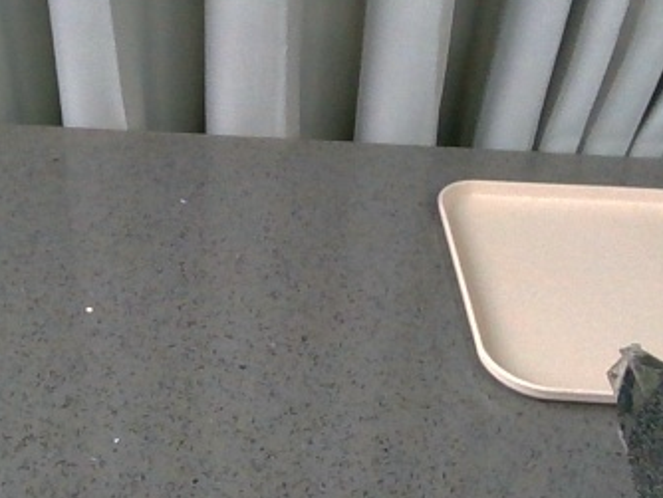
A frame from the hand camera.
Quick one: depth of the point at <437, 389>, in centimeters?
44.6
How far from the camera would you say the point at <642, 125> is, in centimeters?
71.3
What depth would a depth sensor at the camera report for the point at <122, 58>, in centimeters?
63.5
